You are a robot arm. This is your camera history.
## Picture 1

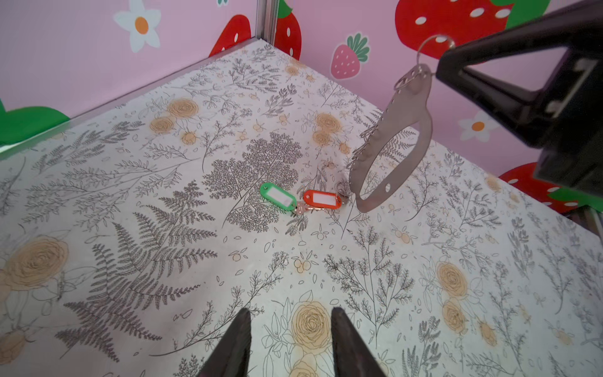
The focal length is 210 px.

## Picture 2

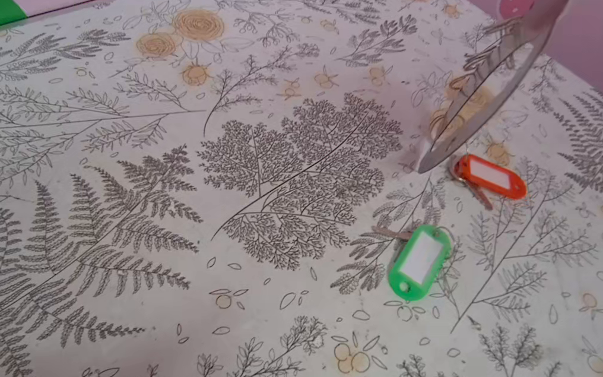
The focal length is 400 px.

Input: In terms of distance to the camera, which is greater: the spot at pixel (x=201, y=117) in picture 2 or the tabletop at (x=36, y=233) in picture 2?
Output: The spot at pixel (x=201, y=117) in picture 2 is the farther one.
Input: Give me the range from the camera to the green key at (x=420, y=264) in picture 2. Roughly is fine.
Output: It's 223 millimetres away.
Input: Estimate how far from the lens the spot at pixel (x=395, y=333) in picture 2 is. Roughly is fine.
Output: Roughly 201 millimetres.
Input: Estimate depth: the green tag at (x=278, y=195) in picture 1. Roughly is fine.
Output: Close to 256 millimetres.
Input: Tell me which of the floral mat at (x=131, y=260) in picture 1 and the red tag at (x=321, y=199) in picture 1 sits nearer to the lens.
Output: It looks like the floral mat is nearer.
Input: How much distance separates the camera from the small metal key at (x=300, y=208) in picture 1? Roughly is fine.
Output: Roughly 256 millimetres.
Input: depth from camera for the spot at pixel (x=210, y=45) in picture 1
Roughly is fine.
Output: About 400 millimetres.
